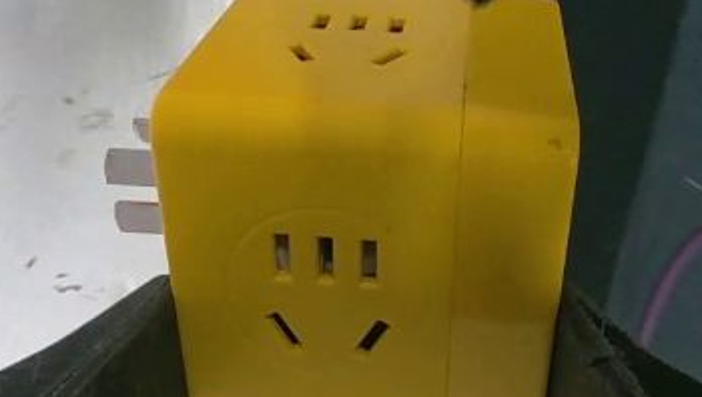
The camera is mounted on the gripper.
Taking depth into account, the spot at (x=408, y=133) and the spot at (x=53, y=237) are 23.2 cm apart.
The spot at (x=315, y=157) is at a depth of 11.6 cm.
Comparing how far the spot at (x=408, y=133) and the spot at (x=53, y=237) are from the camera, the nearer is the spot at (x=408, y=133).
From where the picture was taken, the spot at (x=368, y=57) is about 12.7 cm away.
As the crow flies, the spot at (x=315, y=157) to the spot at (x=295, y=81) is 1.2 cm.
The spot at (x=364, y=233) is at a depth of 12.0 cm.
